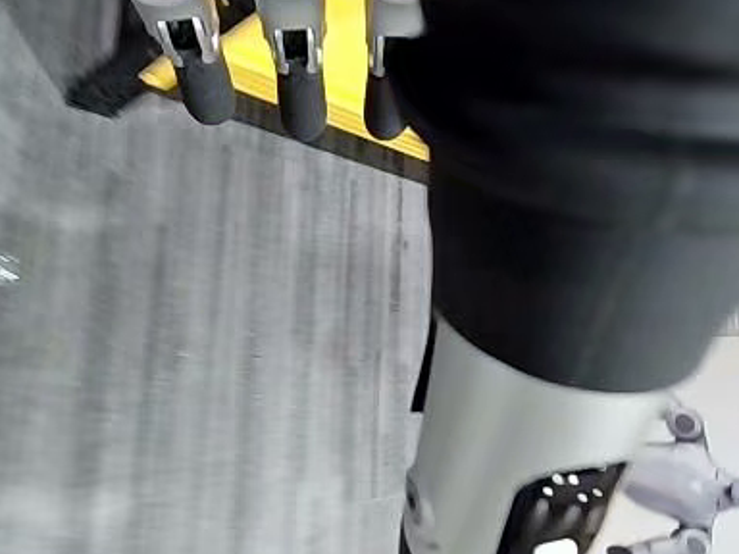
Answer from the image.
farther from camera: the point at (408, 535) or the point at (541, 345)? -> point at (408, 535)
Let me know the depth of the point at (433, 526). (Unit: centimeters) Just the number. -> 8.6
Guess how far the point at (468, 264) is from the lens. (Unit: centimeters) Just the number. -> 6.5
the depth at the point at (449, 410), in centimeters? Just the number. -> 7.7
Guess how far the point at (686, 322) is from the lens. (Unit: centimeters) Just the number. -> 6.0
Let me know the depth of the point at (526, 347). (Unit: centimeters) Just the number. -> 6.5
